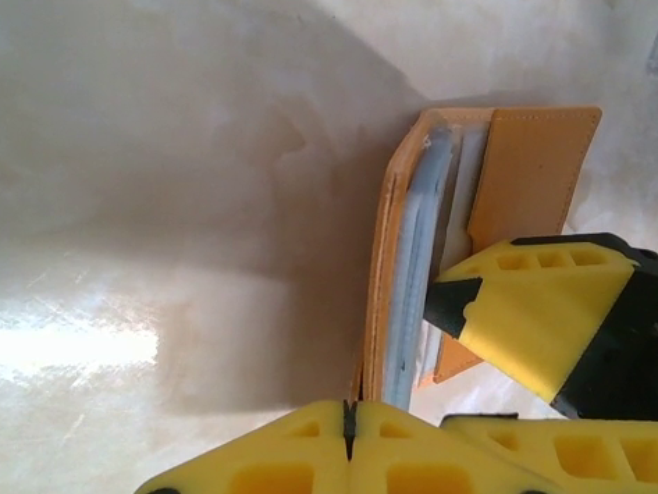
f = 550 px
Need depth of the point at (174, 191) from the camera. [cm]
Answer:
11.4 cm
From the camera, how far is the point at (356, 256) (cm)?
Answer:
15.7 cm
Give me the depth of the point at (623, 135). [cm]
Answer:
23.9 cm
